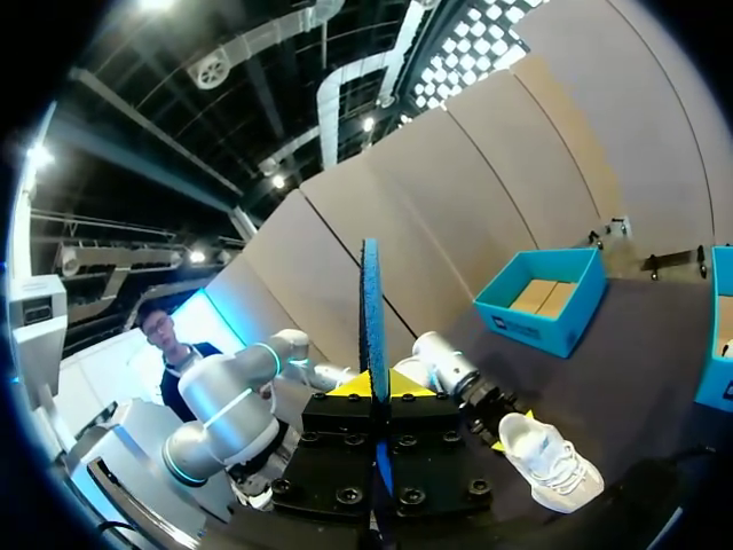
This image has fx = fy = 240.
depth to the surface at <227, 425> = 0.3 meters
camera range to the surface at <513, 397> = 0.4 meters
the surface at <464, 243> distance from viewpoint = 2.0 meters
